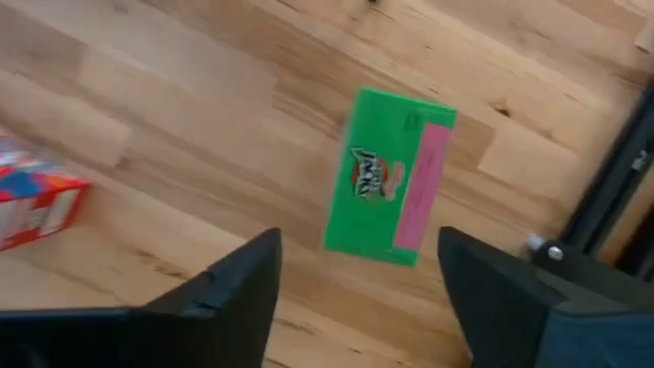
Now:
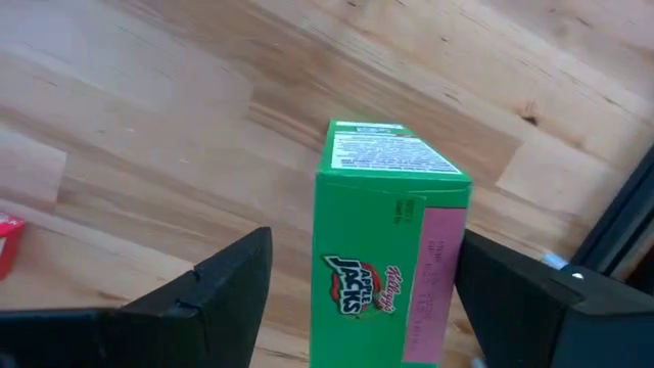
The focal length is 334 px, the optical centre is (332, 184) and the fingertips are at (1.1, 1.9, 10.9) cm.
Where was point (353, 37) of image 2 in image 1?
[355, 44]
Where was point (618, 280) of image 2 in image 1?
[598, 261]
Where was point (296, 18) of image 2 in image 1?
[310, 29]
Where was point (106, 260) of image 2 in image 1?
[150, 221]
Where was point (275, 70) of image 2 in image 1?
[294, 67]
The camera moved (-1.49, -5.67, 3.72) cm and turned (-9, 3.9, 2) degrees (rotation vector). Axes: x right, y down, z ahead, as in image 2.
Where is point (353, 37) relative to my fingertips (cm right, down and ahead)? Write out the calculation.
Match in image 1: (355, 44)
Lens distortion: small
Corrected for the turn = (355, 44) rotated by (9, -3.9, -2) degrees = (327, -23)
Shift in y = -23 - 37 = -60 px
Pixels from centre = -23 - 184 = -207 px
Depth = (focal length · move down - pixels from centre · move ahead) / shift = (334 · (-5.67) - (-207) · 3.72) / (-60) = (-1893.78 - (-770.04)) / (-60) = -1123.74 / (-60) = 18.7 cm
Right of the camera = (x - centre x) · depth / focal length = (353 - 332) · 18.7 / 334 = 1.2 cm
Down from the camera = (y - centre y) · depth / focal length = (37 - 184) · 18.7 / 334 = -8.2 cm
From the fingertips = (right, down, depth) - fingertips = (1.2, -8.2, 18.7) - (1.1, 1.9, 10.9) = (0.1, -10.1, 7.8) cm
Is that point where the fingertips would close? no
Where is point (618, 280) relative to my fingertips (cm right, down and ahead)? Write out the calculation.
Match in image 1: (598, 261)
Lens distortion: small
Corrected for the turn = (598, 261) rotated by (9, -3.9, -2) degrees = (559, 197)
Shift in y = 197 - 280 = -83 px
Pixels from centre = 197 - 184 = 13 px
Depth = (focal length · move down - pixels from centre · move ahead) / shift = (334 · (-5.67) - 13 · 3.72) / (-83) = (-1893.78 - 48.36) / (-83) = -1942.14 / (-83) = 23.4 cm
Right of the camera ≈ 20.3 cm
Down from the camera ≈ 6.8 cm
From the fingertips = (right, down, depth) - fingertips = (20.3, 6.8, 23.4) - (1.1, 1.9, 10.9) = (19.2, 4.9, 12.5) cm
Is that point where the fingertips would close? no
